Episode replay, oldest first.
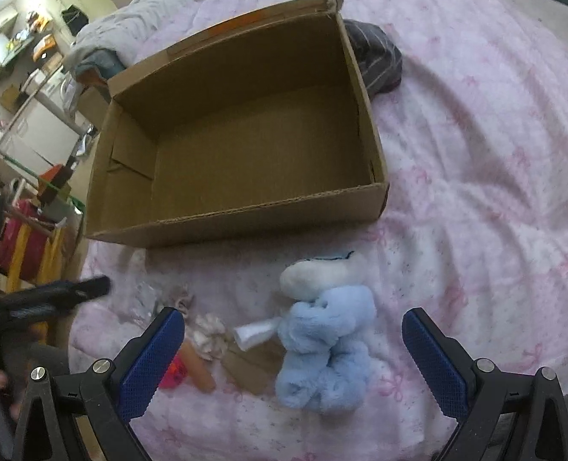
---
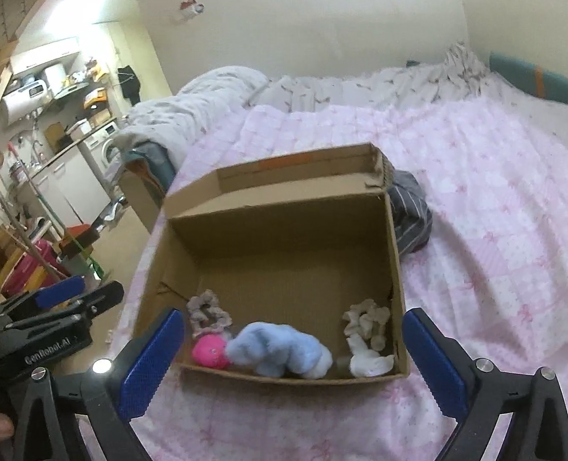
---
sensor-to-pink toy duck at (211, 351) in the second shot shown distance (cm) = 26.7
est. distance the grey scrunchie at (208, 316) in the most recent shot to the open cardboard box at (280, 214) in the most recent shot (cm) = 17.2
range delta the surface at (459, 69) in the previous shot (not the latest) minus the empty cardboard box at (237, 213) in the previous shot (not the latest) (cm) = 7.7
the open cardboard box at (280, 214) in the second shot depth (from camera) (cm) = 29.9
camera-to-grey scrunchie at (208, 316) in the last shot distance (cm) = 33.5
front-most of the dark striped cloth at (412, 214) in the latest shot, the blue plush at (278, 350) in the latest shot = blue plush
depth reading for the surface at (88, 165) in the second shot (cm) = 212.2
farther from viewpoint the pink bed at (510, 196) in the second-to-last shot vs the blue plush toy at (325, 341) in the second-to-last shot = pink bed
